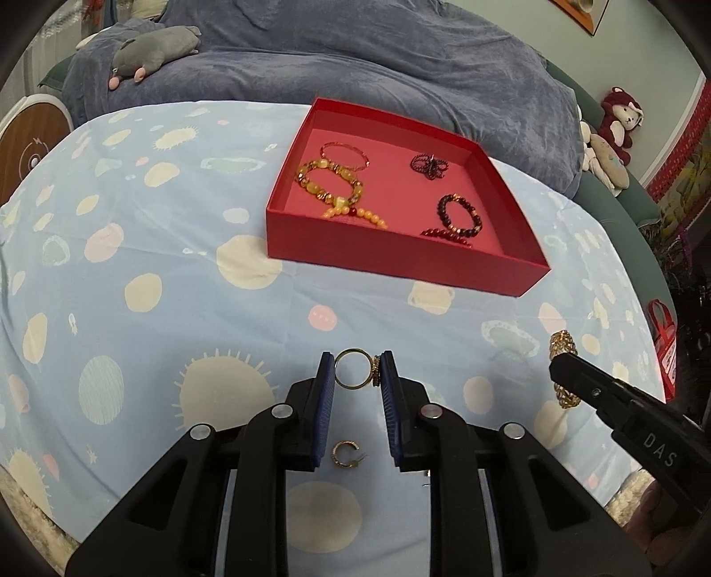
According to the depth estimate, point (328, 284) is 8 inches from the camera.
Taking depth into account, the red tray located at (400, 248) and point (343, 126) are 10 inches apart.
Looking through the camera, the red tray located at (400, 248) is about 7 inches away.
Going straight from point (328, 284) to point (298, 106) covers 14 inches.
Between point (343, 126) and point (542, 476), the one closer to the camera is point (542, 476).
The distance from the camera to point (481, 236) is 11 inches.
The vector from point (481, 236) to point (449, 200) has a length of 2 inches.
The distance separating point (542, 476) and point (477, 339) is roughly 6 inches.
